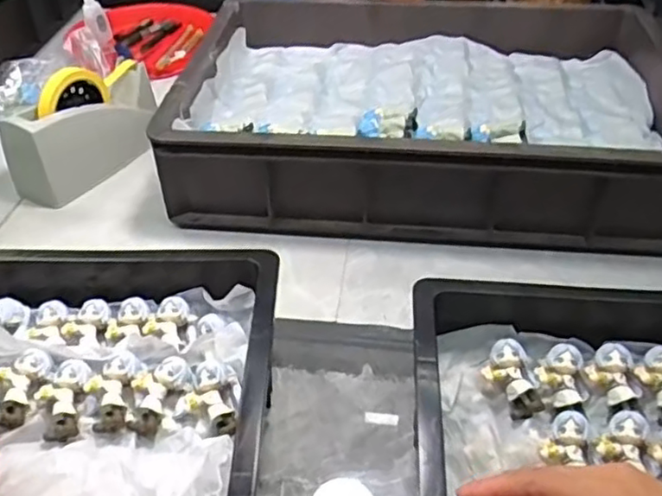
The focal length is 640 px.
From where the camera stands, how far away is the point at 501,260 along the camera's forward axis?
62.9 centimetres

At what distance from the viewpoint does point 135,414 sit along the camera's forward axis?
47.1 centimetres

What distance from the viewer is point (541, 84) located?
0.732 meters

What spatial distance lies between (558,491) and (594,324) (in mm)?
224

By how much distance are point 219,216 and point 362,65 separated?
27.5 centimetres

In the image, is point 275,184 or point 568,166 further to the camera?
point 275,184

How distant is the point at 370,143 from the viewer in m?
0.610

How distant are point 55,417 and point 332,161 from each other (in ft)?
1.064

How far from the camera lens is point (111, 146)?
728mm

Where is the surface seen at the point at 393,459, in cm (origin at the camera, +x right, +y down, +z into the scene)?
(4.7, 15.7, 47.5)

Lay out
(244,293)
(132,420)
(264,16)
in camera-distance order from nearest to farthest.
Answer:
(132,420) → (244,293) → (264,16)

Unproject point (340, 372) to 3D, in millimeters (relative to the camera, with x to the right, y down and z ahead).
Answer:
(8, 105, 542)

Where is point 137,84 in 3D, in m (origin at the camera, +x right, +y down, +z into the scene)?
(-0.230, -0.195, 0.768)

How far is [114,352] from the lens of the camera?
488 mm

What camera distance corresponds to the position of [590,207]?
0.587m

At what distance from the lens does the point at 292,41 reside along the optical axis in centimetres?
85.1

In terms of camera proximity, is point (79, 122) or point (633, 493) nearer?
point (633, 493)

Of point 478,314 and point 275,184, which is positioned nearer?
point 478,314

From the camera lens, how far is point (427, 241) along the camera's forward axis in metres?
0.654

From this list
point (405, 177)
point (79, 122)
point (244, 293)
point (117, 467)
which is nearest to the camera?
point (117, 467)

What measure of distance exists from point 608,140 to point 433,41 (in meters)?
0.270

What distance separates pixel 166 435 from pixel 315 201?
0.275m

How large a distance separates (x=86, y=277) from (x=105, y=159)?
0.701 feet
